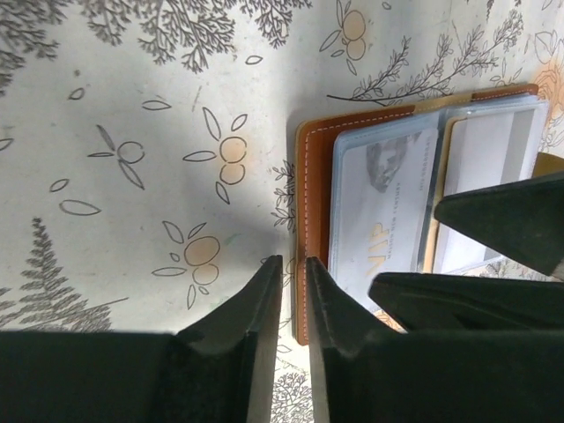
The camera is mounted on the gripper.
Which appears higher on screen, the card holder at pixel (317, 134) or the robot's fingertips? the card holder at pixel (317, 134)
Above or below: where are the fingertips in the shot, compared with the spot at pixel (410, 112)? below
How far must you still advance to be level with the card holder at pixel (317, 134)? about 2.6cm
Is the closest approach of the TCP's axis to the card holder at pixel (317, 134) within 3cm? nope
